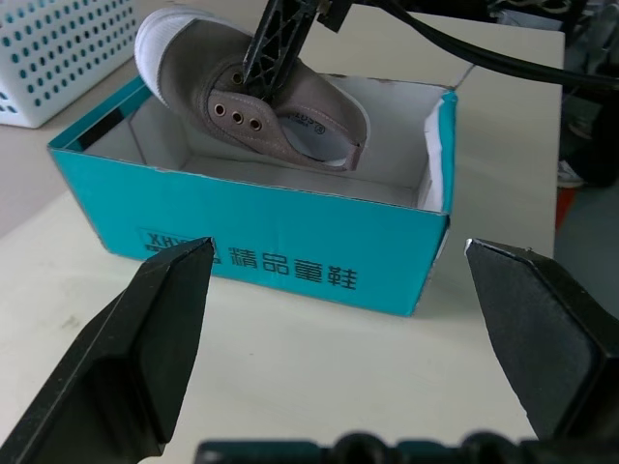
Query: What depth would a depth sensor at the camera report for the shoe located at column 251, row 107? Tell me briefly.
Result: 7 inches from the camera.
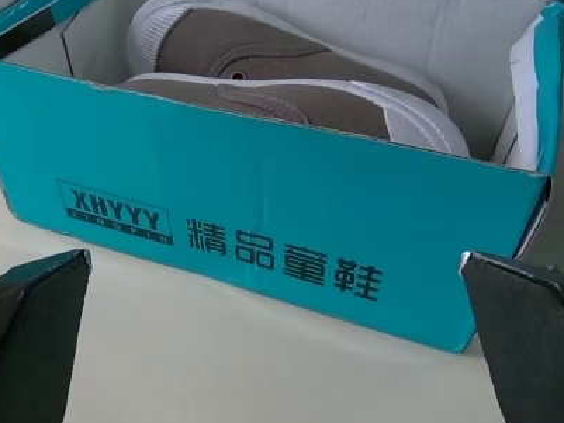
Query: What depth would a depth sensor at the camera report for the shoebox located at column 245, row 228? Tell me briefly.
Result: 7 inches from the camera.
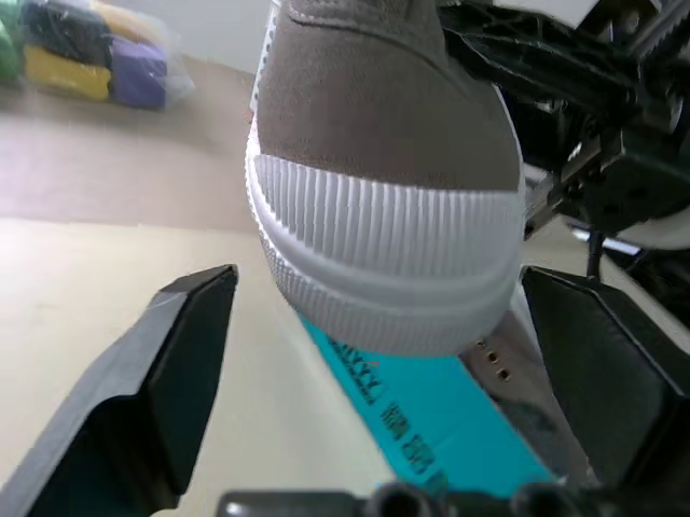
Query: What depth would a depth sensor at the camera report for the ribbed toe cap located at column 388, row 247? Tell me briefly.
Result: 3 inches from the camera.
